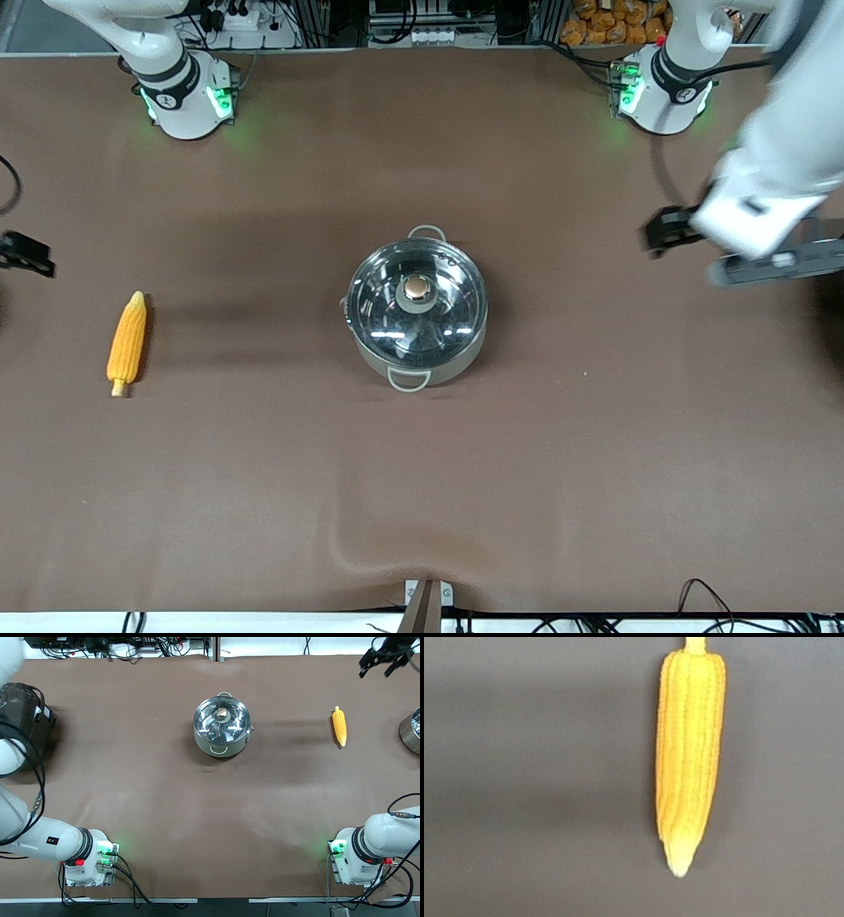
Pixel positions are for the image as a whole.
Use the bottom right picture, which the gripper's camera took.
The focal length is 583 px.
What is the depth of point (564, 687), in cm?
46.0
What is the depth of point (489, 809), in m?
0.483
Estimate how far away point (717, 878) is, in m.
0.488
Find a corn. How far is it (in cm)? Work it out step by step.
Pixel: (690, 736)
Edges: (655, 742), (720, 746)
Size in pixels = sqrt((720 - 655)^2 + (746 - 742)^2) = 65 px
Real size ≈ 4.8 cm
Depth = focal length * real size / size in pixels = 583 * 4.8 / 65 = 43.1 cm
